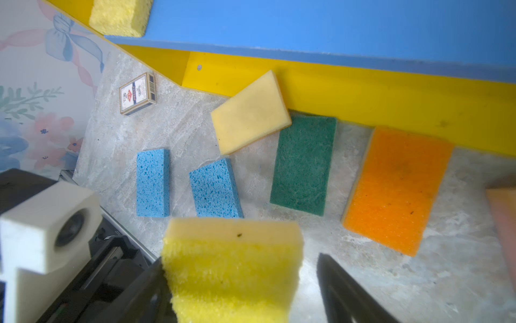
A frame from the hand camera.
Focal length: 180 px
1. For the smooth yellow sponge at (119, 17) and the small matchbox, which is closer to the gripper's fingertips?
The smooth yellow sponge.
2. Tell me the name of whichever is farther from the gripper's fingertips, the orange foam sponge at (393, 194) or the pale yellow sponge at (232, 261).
The orange foam sponge.
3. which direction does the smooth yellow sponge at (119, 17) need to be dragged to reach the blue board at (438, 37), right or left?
Right.
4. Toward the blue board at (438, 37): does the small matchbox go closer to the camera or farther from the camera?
Closer.
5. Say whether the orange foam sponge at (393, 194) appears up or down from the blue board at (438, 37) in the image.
Down.
